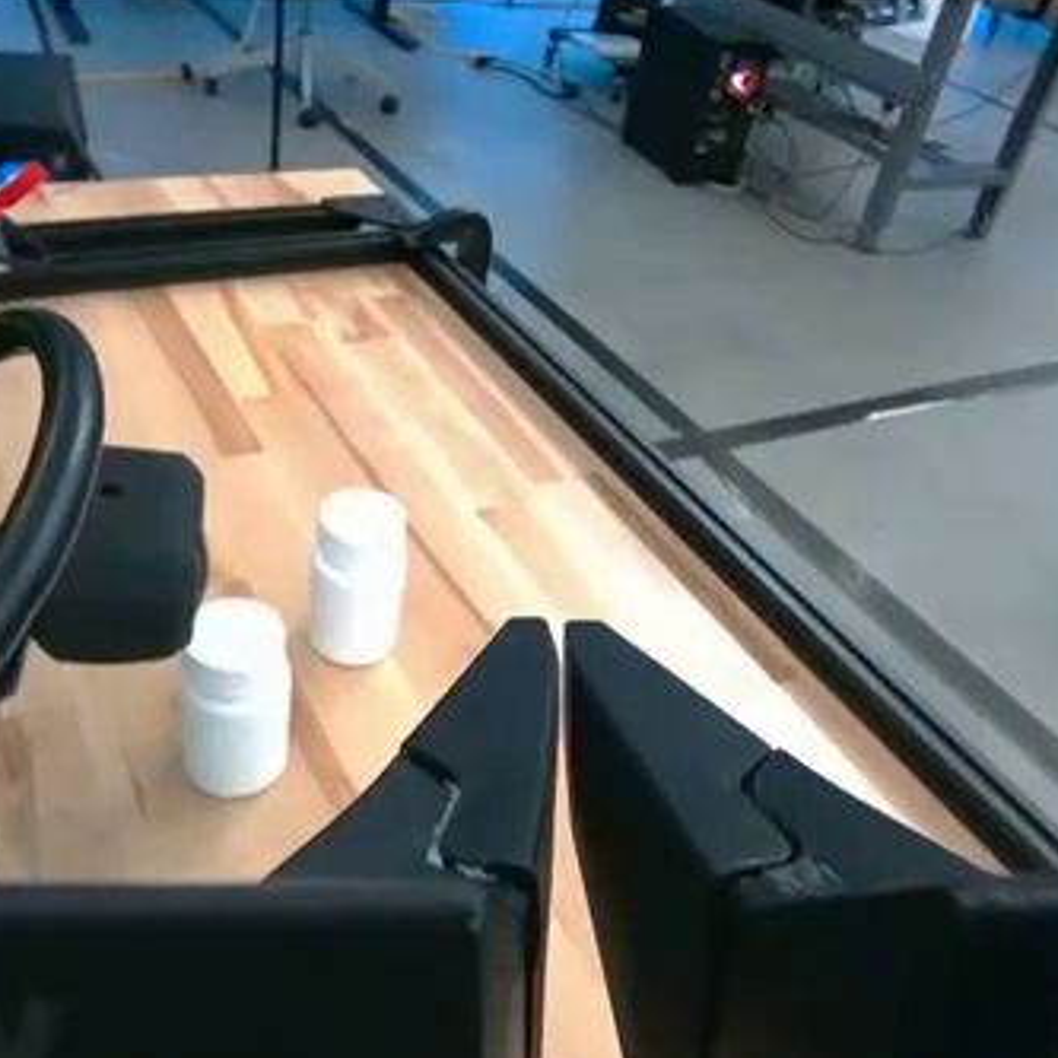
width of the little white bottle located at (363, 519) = 39 mm
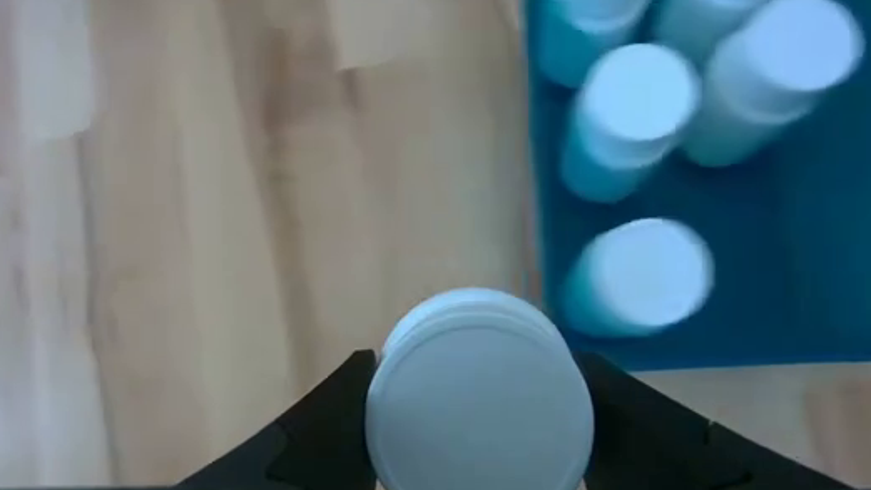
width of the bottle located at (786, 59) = 40 mm
